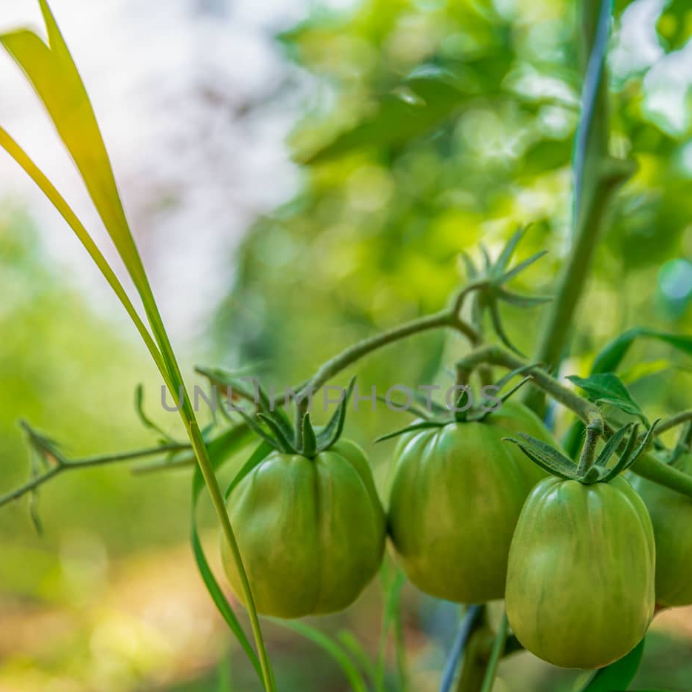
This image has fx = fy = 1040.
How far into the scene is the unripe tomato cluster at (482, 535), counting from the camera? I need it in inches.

12.9 in

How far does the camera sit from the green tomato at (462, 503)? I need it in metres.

0.329 m

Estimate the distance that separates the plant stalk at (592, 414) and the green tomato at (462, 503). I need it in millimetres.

54 mm

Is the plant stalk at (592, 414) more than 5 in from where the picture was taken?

yes

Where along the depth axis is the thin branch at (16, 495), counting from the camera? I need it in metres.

0.365 m

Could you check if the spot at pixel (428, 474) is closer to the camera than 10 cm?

no

